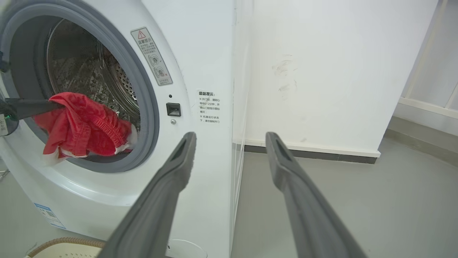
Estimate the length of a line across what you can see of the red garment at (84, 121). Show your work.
Actual size ≈ 12.1 cm
Edges: (84, 95), (86, 156)
Size in pixels = √((86 − 84)² + (156 − 95)²) = 61 px
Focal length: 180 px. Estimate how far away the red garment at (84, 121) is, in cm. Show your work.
Depth = focal length × actual size ÷ size in pixels = 180 × 12.1 ÷ 61 = 35.7 cm
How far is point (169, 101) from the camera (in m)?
0.28
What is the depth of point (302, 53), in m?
0.76
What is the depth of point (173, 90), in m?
0.27
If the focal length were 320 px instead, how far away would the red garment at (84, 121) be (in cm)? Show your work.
Depth = focal length × actual size ÷ size in pixels = 320 × 12.1 ÷ 61 = 63.5 cm
